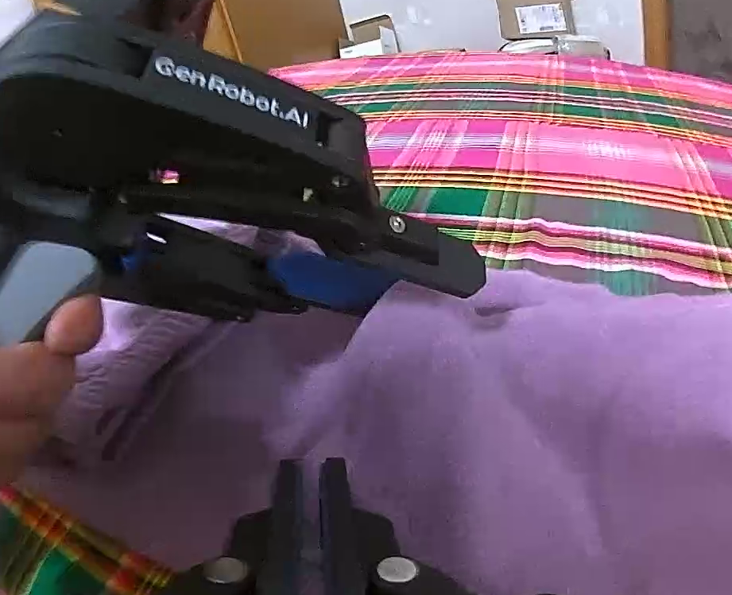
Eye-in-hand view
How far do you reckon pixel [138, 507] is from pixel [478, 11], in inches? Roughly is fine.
Best guess: 58 in.

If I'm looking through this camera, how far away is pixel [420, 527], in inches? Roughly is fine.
Approximately 5 in.

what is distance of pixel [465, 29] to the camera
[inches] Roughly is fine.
50 in or so.

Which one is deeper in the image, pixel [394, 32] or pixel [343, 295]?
That's pixel [394, 32].

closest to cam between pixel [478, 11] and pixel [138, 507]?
Closer: pixel [138, 507]

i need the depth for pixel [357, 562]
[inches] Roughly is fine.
Around 3 in.

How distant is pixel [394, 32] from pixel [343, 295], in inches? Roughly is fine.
Looks like 58 in.

